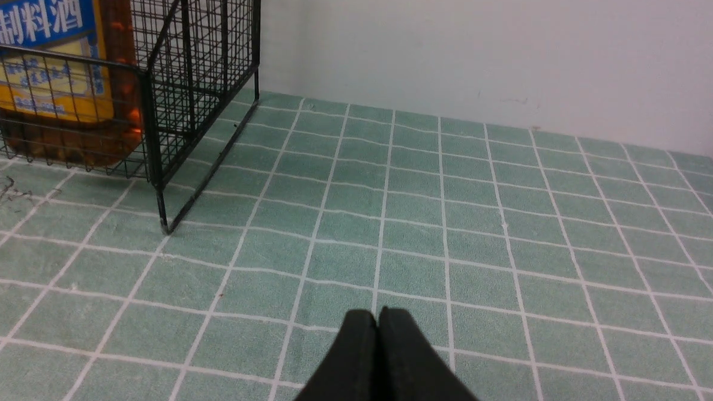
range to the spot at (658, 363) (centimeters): 33.5
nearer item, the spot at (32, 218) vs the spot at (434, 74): spot at (32, 218)
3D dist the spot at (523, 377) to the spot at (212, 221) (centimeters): 24.5
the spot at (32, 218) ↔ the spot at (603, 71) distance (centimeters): 52.2
